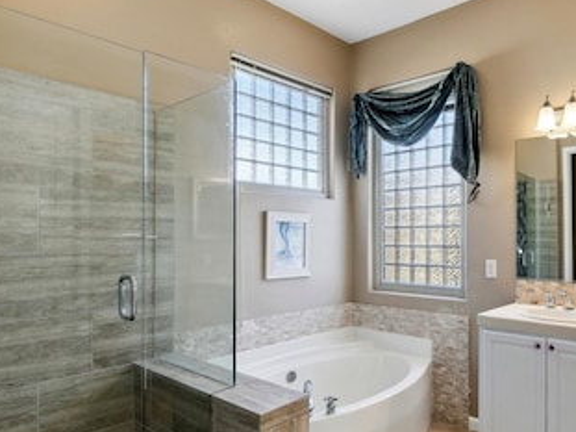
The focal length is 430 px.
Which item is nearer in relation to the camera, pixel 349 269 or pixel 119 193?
pixel 119 193

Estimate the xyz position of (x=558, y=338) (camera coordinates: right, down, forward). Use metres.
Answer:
(1.27, 0.58, 1.74)

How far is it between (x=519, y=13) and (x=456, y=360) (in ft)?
7.53

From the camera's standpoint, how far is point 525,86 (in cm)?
240

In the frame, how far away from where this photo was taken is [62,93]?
94.5 inches

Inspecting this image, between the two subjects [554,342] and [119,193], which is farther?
[119,193]

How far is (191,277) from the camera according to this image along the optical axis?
7.98 feet

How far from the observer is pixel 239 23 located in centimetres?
291

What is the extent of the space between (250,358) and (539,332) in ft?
5.85

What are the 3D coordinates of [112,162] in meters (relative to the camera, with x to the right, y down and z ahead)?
(-0.82, -0.27, 2.51)

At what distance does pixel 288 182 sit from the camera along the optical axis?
316 cm

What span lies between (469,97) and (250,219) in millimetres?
1640

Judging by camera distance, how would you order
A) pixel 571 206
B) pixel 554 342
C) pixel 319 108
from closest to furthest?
1. pixel 554 342
2. pixel 571 206
3. pixel 319 108

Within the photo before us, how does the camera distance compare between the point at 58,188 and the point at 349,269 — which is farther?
the point at 349,269

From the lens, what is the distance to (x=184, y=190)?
2.50 m

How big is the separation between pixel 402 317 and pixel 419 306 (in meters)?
0.16

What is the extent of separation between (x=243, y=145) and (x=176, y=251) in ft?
2.79

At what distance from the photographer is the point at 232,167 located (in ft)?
7.68

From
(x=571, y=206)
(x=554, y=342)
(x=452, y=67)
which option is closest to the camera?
(x=554, y=342)

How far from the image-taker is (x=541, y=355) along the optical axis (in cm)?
179

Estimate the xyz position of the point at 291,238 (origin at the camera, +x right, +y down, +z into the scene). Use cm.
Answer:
(8, 16, 310)

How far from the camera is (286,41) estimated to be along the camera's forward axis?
3.10 metres

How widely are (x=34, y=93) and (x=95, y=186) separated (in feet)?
1.53
